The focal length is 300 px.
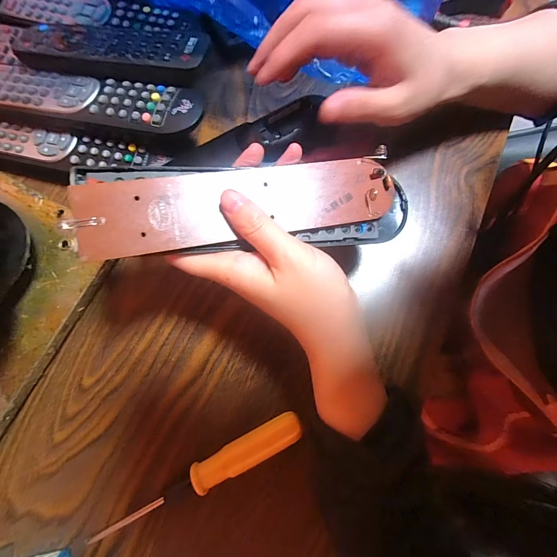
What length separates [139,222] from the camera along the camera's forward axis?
160 millimetres

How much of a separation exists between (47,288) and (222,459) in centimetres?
18.9

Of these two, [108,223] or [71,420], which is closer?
[108,223]

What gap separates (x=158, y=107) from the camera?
0.743 ft

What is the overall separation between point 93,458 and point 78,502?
29 mm

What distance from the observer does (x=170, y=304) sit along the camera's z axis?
242 millimetres

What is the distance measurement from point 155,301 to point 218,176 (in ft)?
0.400

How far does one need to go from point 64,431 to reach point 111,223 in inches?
6.81

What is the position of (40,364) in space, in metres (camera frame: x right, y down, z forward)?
(-0.176, 0.064, 0.224)

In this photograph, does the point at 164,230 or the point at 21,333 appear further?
the point at 21,333

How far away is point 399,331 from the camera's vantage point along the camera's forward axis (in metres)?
0.241

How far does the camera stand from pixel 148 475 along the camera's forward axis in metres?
0.219

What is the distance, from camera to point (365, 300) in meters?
0.248

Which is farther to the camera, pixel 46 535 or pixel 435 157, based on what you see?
pixel 435 157

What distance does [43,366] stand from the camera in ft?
0.742

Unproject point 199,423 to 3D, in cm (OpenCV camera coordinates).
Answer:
(-5.9, 10.8, 22.5)

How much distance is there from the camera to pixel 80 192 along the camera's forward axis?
0.155 metres

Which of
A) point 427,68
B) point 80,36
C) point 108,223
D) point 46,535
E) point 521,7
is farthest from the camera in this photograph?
point 521,7

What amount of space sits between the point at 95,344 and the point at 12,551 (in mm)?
144

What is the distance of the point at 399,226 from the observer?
7.91 inches

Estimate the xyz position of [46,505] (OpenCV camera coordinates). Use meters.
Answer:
(-0.164, 0.161, 0.214)

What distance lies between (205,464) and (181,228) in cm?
16.0

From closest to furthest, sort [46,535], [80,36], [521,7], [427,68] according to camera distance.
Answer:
[427,68] < [46,535] < [80,36] < [521,7]
